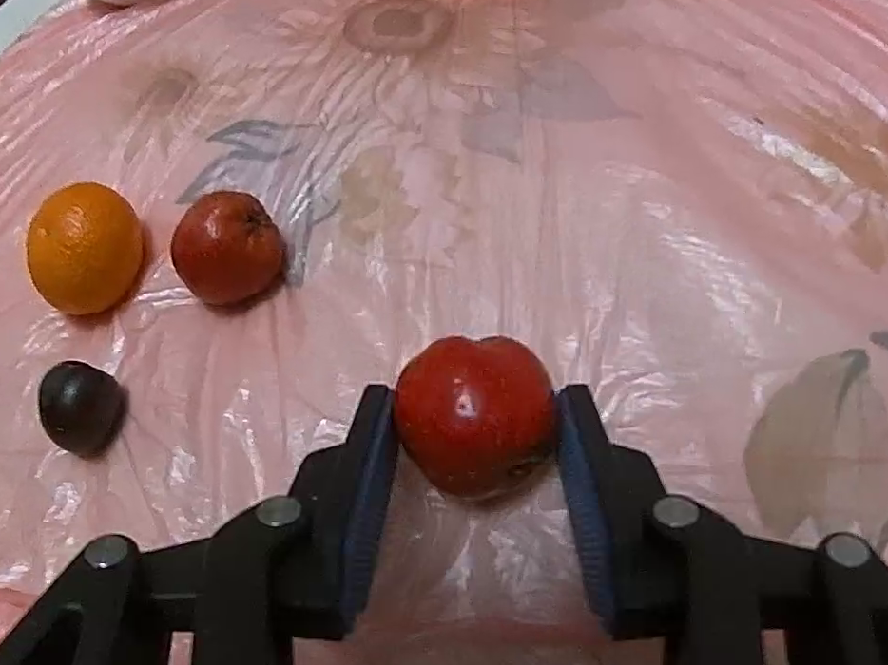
Operator: What does the small red fruit located at column 472, row 402 measure across in cm?
Robot: 3.1 centimeters
Operator: Which is at a greater distance from the camera, the dark fruit located at column 82, row 407 or the small red fruit located at column 472, row 402?
Robot: the dark fruit
Operator: How long would a straight line from the dark fruit located at column 82, row 407 to the small red fruit located at column 472, row 402 be in cm?
Robot: 11.2 centimeters
